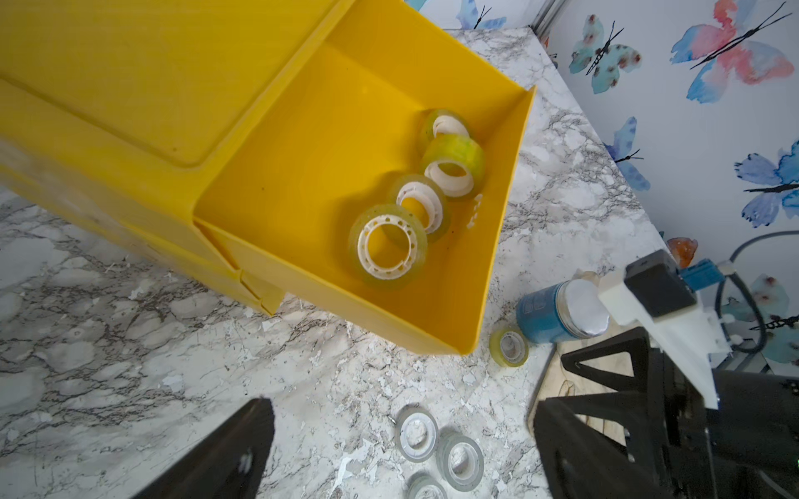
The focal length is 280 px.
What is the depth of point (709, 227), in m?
0.511
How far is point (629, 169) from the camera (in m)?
0.591
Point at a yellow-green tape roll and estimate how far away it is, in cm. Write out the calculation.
Position in the image: (450, 149)
Endpoints: (421, 166), (484, 166)
Apparent size = 484 − 421 = 63 px
Physical size ≈ 4.3 cm
Distance from the camera = focal length × physical size ÷ apparent size = 280 × 4.3 ÷ 63 = 19.1 cm
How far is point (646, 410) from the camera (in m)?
0.186
